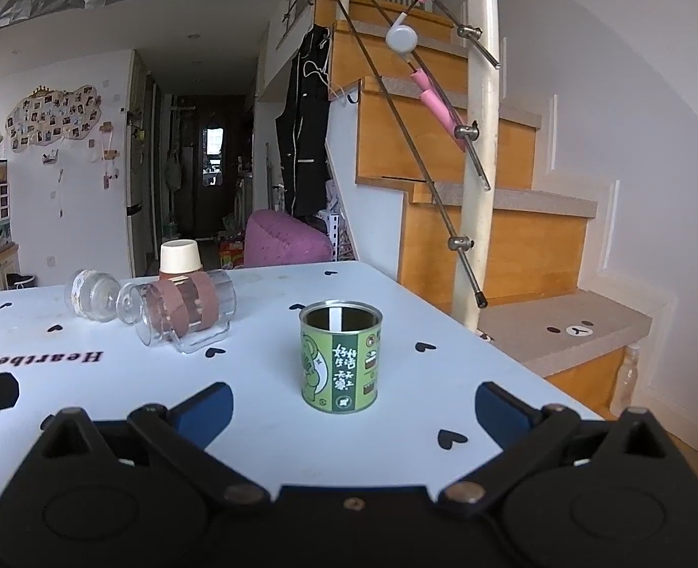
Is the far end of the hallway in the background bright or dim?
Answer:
Dim
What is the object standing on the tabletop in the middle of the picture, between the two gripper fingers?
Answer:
It is an open green tin can with printed writing on it.
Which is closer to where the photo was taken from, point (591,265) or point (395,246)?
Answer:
point (395,246)
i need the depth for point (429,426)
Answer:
30.9 centimetres
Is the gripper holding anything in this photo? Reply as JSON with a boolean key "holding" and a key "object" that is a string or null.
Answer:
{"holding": false, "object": null}
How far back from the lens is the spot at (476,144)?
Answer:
50.9 centimetres
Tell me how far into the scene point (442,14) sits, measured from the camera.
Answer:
130.8 centimetres
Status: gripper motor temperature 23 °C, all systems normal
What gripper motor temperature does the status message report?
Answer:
23 °C
